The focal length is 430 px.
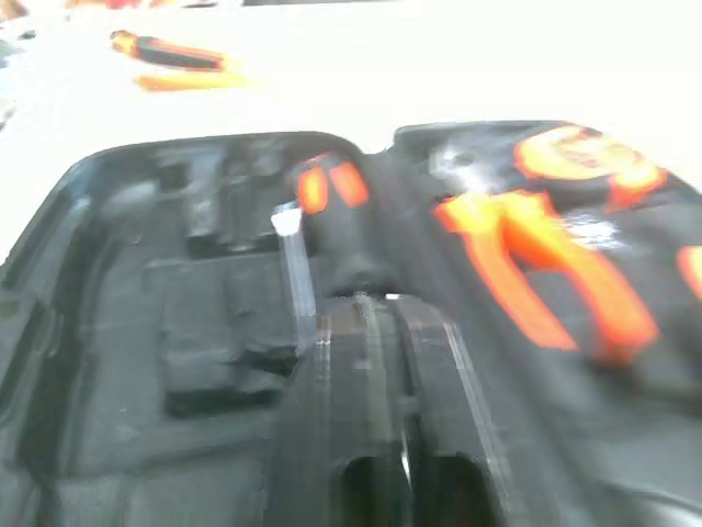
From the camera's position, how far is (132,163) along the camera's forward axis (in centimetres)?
21.0

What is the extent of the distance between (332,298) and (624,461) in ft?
0.324

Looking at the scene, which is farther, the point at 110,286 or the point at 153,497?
the point at 110,286

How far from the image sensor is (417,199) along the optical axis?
19.0 centimetres

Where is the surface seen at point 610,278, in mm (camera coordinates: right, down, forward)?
(96, 5, 158)

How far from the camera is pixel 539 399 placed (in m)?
0.120

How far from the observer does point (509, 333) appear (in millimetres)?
136

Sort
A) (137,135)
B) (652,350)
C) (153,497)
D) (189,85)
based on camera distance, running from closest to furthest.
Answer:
(153,497), (652,350), (137,135), (189,85)

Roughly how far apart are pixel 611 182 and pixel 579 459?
0.458 feet

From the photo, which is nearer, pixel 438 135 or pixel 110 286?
pixel 110 286

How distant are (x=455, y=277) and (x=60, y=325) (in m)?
0.136

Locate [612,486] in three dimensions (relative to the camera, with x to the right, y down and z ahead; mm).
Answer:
(66, 56, 108)

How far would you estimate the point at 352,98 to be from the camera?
342 mm

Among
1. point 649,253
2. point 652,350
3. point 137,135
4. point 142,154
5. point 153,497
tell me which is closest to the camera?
point 153,497

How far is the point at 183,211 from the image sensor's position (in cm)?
19.9

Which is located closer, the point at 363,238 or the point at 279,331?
the point at 279,331

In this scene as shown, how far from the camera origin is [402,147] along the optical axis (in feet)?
0.736

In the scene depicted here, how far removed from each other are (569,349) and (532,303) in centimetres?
1.9

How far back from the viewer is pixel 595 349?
144 mm

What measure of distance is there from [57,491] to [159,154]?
15.4cm

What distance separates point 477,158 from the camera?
22.3 cm

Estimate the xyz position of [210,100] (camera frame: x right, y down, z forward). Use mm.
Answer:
(-109, -127, 333)

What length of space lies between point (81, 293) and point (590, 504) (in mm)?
175
